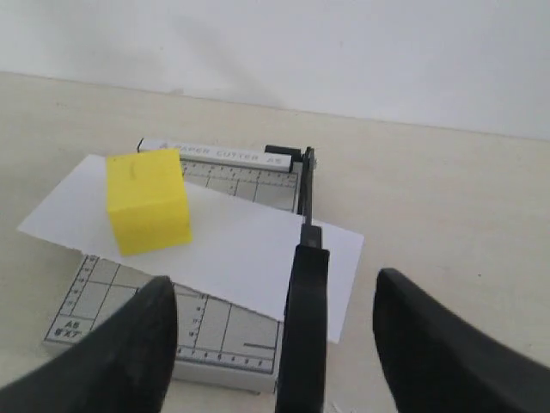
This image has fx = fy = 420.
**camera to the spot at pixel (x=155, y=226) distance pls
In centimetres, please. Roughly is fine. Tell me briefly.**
Maybe 35 cm.

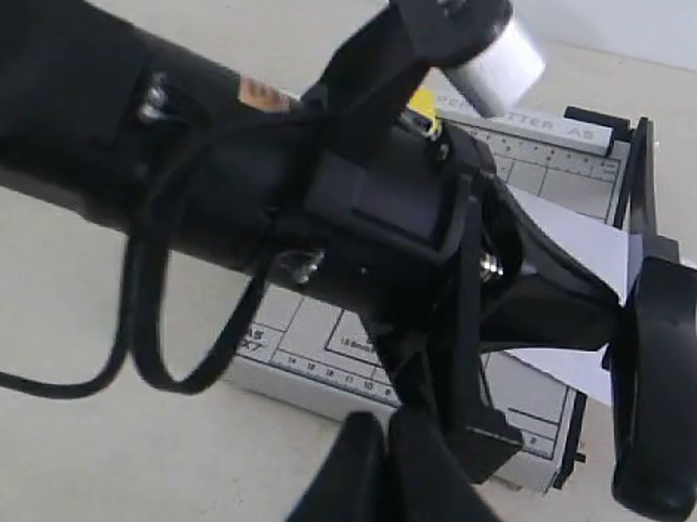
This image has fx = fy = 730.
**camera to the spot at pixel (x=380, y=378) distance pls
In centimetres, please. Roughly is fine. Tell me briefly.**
Maybe 35 cm.

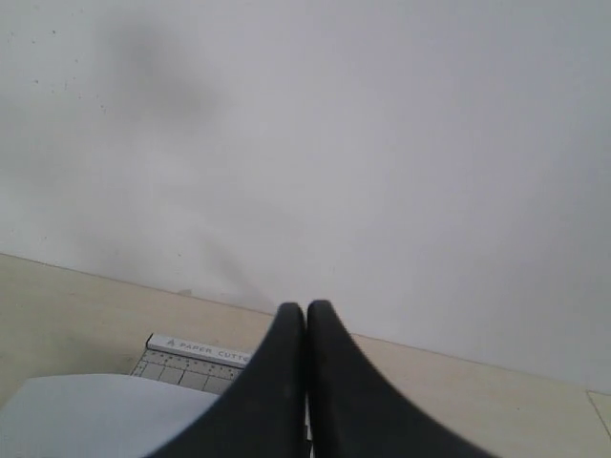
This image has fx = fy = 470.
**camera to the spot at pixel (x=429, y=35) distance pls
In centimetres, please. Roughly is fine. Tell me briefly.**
Maybe 50 cm.

